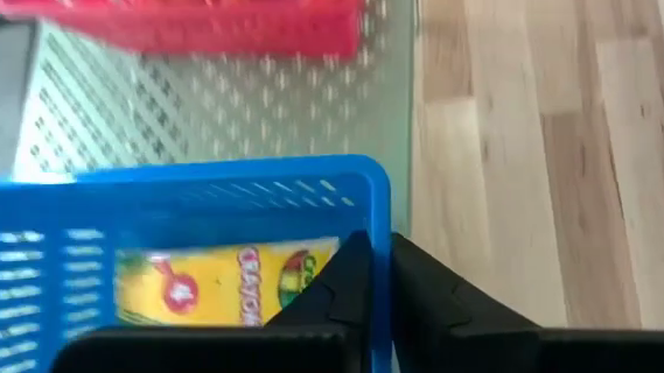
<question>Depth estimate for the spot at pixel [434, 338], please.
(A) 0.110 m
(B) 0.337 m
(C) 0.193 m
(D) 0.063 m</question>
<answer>D</answer>
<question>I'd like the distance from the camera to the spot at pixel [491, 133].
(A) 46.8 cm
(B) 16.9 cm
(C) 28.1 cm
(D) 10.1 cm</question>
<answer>C</answer>
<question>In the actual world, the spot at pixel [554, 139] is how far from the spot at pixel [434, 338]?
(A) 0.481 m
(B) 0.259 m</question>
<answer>B</answer>
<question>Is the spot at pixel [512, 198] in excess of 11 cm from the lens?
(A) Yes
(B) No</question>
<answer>A</answer>
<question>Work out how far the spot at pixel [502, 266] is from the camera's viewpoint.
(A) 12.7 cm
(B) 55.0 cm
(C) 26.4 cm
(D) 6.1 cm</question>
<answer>C</answer>
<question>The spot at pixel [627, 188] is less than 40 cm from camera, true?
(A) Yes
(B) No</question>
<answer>A</answer>
